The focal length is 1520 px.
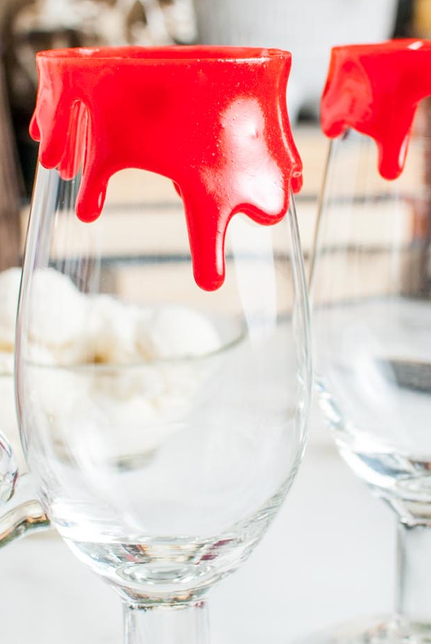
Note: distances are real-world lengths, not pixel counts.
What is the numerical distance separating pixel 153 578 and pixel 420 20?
1156mm

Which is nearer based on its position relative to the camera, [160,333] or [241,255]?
[241,255]

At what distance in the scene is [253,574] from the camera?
67cm

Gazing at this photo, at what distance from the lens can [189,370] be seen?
448 millimetres

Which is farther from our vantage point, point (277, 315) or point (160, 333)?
point (160, 333)

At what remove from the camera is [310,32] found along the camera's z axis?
1.35 metres

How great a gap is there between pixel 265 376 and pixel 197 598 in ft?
0.26

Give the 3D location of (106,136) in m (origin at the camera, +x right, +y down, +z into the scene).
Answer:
(-0.03, -0.05, 0.41)

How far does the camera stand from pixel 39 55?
44 centimetres

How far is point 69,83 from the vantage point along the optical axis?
0.41 metres

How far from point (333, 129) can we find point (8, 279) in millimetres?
240

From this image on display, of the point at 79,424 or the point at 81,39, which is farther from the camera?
the point at 81,39

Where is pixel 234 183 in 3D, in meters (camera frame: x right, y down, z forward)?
(0.01, -0.04, 0.41)

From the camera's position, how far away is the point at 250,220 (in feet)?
1.36

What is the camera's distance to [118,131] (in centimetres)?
40

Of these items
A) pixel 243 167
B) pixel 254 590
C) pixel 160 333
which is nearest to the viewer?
pixel 243 167

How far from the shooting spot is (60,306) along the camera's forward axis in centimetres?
42

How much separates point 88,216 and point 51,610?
0.85 ft

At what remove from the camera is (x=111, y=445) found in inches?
16.8

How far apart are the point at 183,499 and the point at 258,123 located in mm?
107

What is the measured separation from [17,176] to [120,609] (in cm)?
72

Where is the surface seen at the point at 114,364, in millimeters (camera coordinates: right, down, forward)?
(-30, 13, 453)

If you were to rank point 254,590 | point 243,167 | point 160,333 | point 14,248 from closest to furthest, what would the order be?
point 243,167 → point 160,333 → point 254,590 → point 14,248
